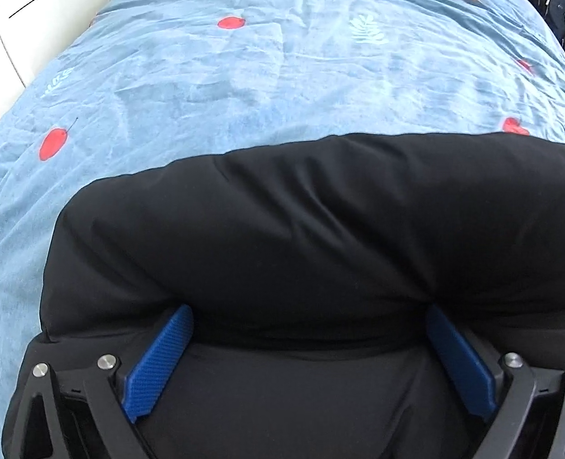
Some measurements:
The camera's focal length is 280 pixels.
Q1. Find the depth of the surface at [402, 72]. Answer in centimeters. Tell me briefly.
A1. The camera sees the surface at [402, 72] at a depth of 25.5 centimeters.

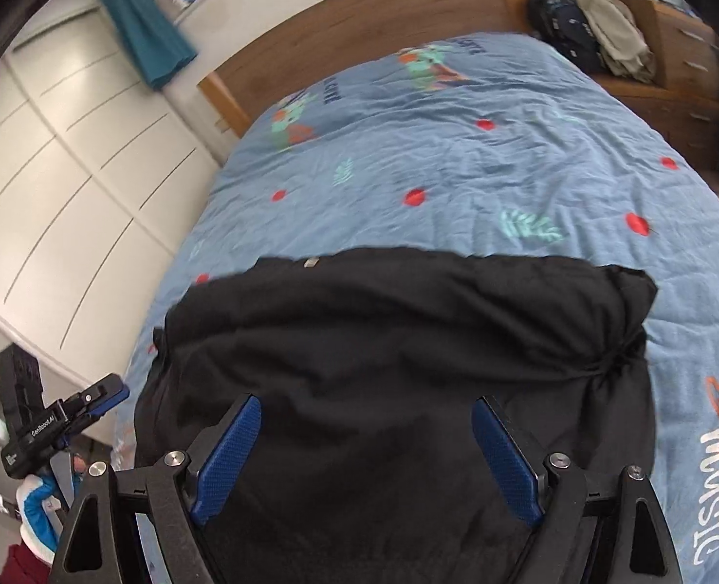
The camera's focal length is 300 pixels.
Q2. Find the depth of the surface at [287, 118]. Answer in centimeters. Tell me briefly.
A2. The camera sees the surface at [287, 118] at a depth of 101.8 centimeters.

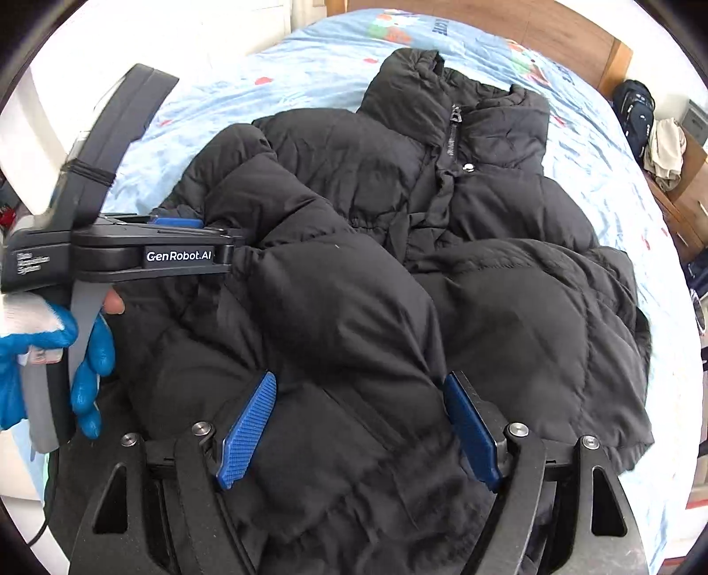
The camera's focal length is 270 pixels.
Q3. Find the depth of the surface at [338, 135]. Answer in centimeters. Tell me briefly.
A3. The camera sees the surface at [338, 135] at a depth of 24.5 centimeters.

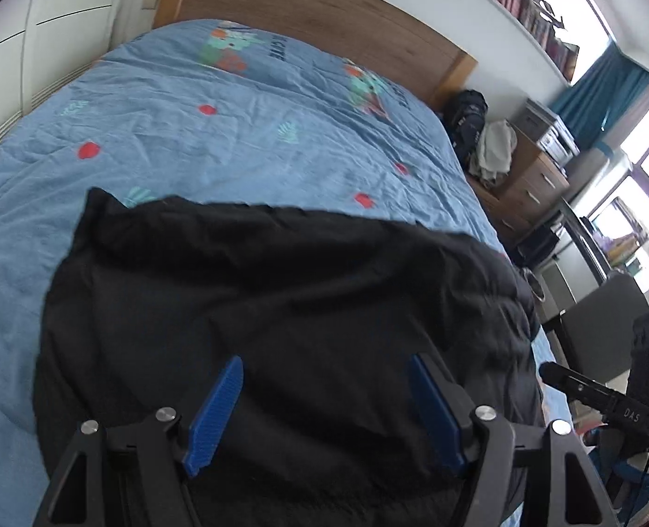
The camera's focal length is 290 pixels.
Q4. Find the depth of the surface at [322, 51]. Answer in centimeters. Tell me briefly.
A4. The camera sees the surface at [322, 51] at a depth of 98.4 centimeters.

